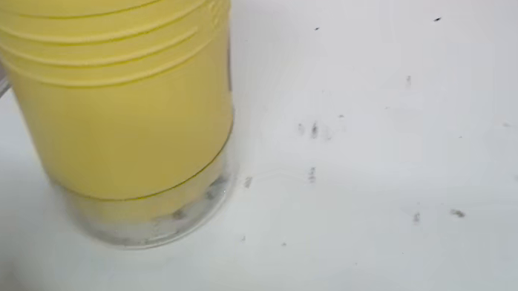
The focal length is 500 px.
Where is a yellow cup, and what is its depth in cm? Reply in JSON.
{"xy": [111, 52], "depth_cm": 19.1}
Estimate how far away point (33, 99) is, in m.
0.213
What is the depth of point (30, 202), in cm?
30.3
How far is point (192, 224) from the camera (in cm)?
27.9
